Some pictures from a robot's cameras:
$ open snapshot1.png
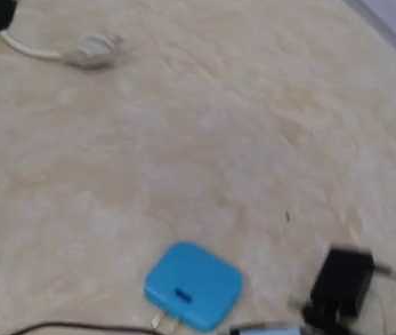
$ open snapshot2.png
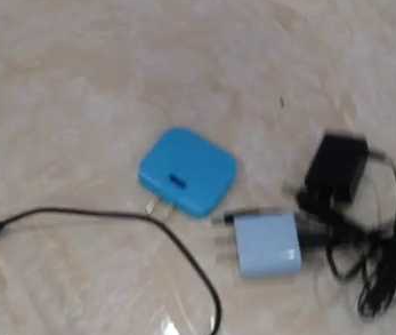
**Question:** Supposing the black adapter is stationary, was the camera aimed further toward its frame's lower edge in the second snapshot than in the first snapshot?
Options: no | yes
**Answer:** yes

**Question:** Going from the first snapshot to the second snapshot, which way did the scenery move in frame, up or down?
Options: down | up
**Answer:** up

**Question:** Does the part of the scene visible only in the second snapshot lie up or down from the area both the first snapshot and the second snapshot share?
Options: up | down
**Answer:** down

